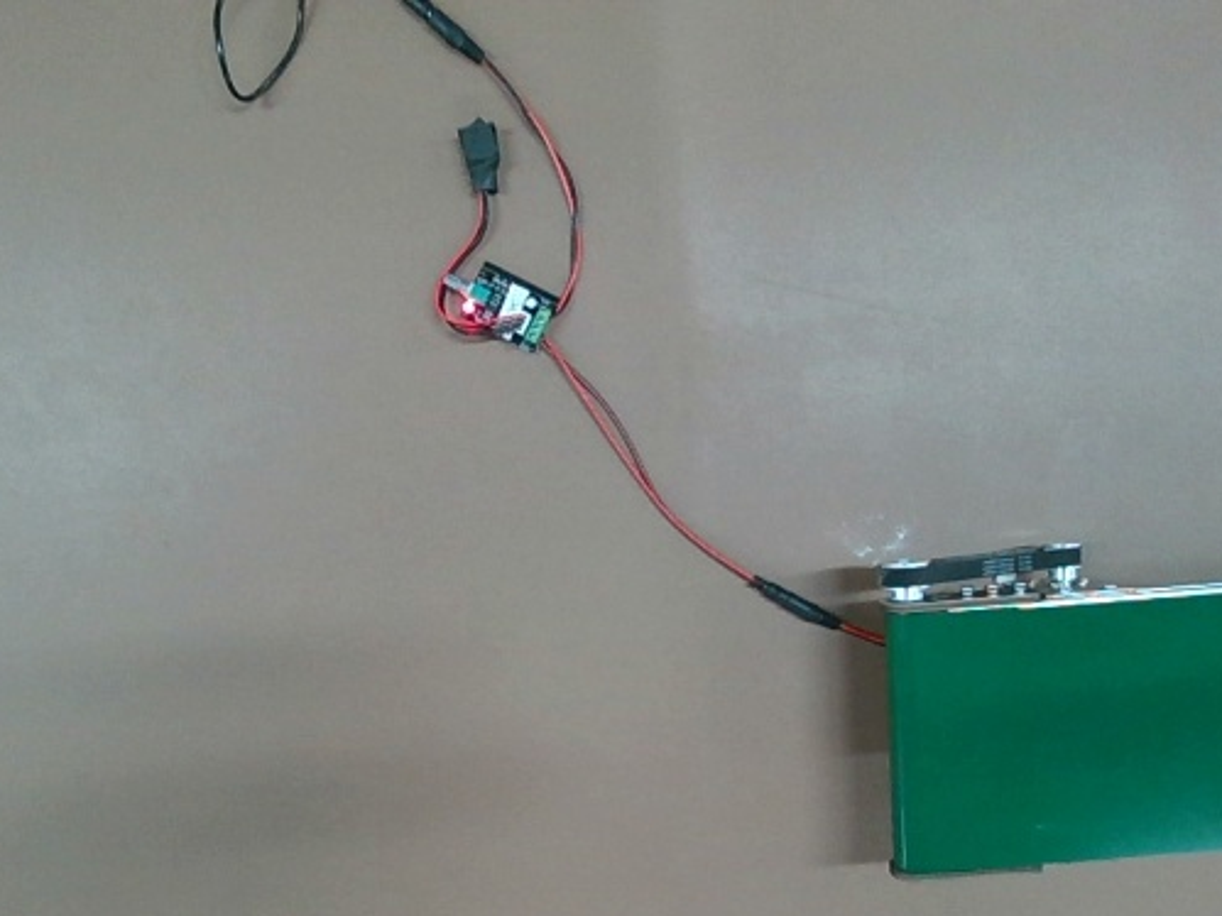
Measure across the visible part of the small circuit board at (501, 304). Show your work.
True size ≈ 4.9 cm
Endpoints: (469, 289), (546, 326)
Size in the image = √((546 - 469)² + (326 - 289)²) = 85 px
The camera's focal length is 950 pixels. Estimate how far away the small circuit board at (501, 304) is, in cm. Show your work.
Depth = focal length · true size / size in the image = 950 · 4.9 / 85 = 54.8 cm
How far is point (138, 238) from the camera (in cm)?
55.2
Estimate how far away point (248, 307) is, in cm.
55.7
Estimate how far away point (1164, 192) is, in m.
0.541
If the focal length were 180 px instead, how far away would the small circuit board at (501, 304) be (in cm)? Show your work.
Depth = focal length · true size / size in the image = 180 · 4.9 / 85 = 10.4 cm
